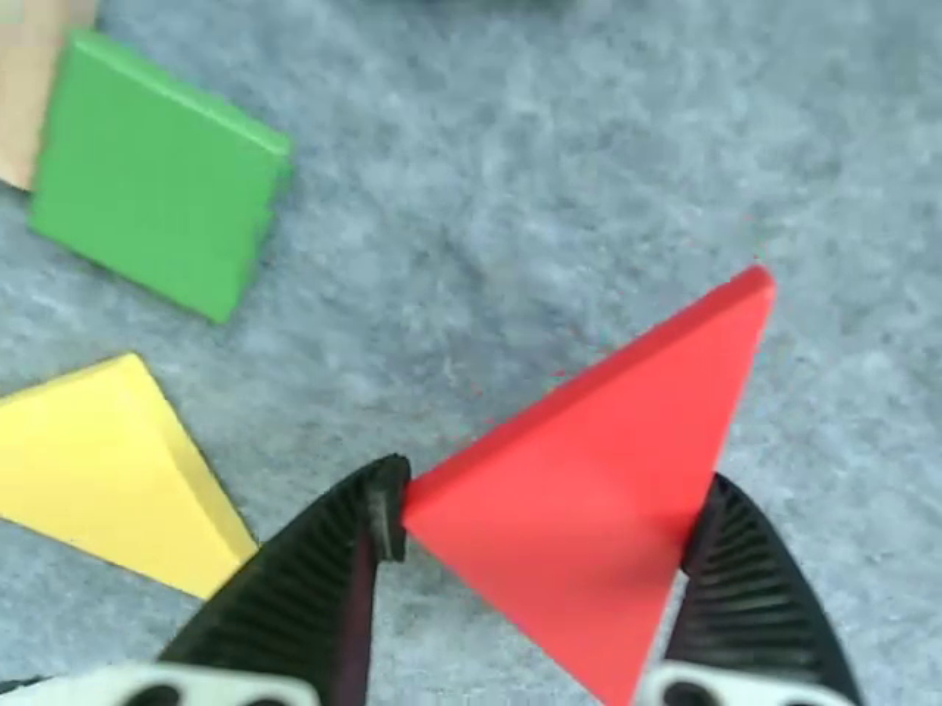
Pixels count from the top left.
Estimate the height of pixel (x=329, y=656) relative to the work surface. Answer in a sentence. Measured up from the work surface, pixel (x=329, y=656) is at 2.3 inches.
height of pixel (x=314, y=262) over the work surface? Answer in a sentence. Measured up from the work surface, pixel (x=314, y=262) is at 0.0 inches.
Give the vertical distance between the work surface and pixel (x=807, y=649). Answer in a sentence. Relative to the work surface, the height of pixel (x=807, y=649) is 2.2 inches.
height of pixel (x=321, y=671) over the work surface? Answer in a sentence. Measured up from the work surface, pixel (x=321, y=671) is at 2.4 inches.
